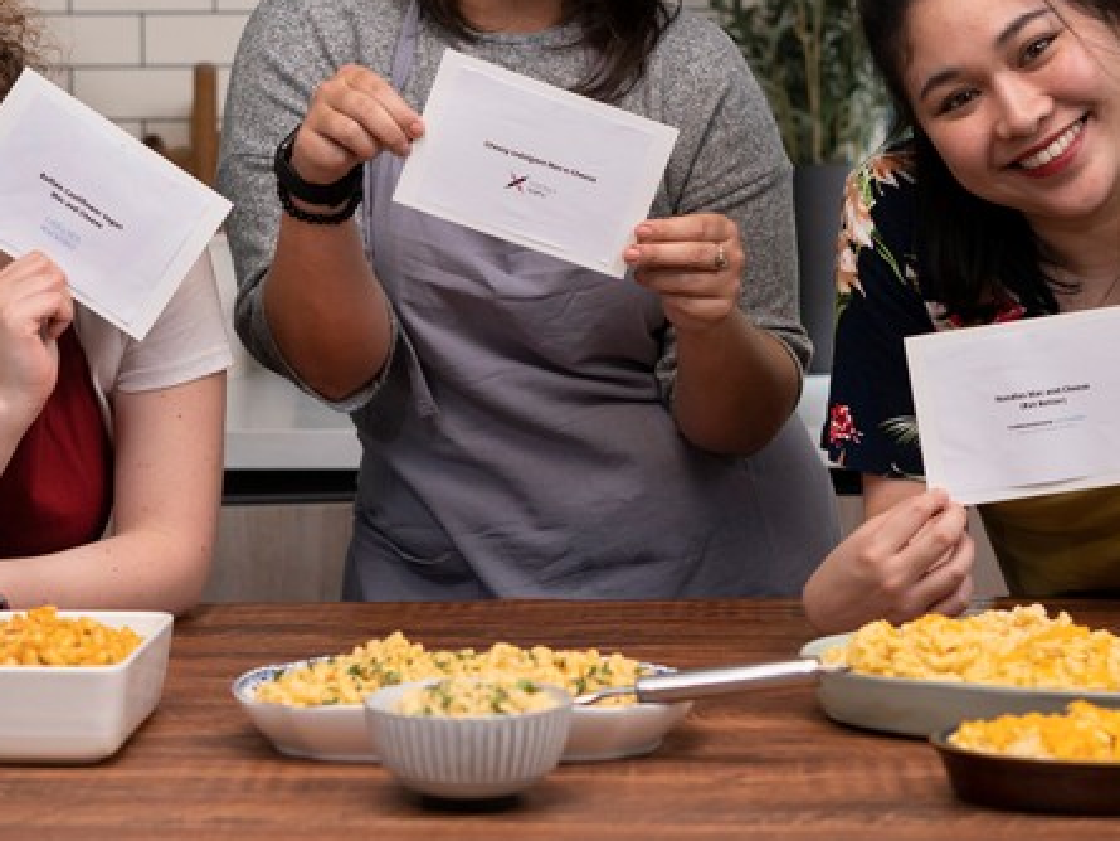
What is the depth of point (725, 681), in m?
1.526
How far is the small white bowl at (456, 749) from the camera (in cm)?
136.8
